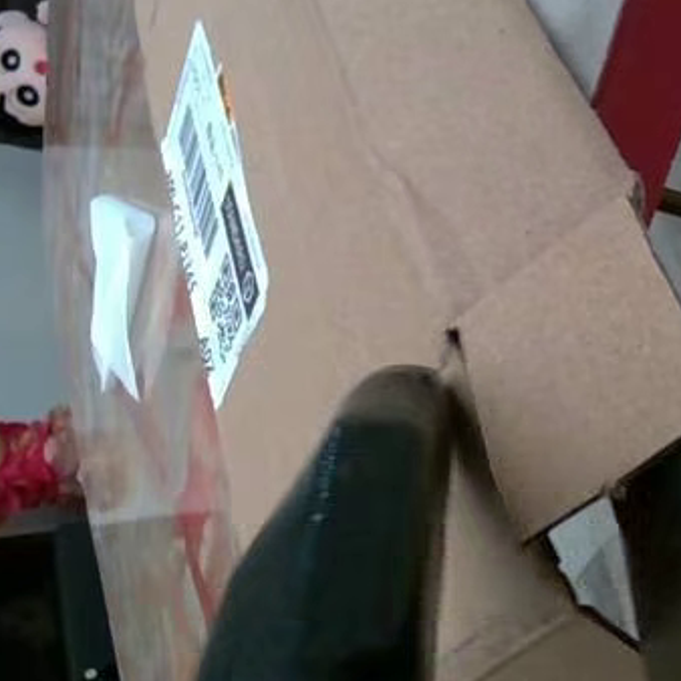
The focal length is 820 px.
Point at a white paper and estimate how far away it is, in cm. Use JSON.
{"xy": [123, 228], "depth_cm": 33.3}
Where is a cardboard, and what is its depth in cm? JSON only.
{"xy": [442, 188], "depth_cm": 10.8}
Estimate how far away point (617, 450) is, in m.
0.074
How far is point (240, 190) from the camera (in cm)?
18.0
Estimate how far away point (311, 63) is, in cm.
14.4
